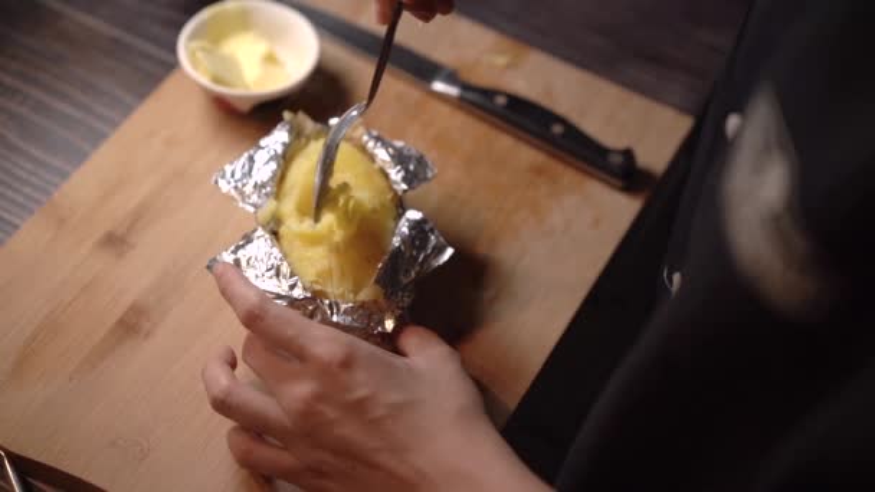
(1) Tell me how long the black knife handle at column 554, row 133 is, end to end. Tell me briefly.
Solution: Around 11.7cm long.
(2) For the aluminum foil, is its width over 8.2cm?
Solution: Yes
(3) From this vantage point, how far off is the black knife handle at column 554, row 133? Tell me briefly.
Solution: Depth: 67.5cm.
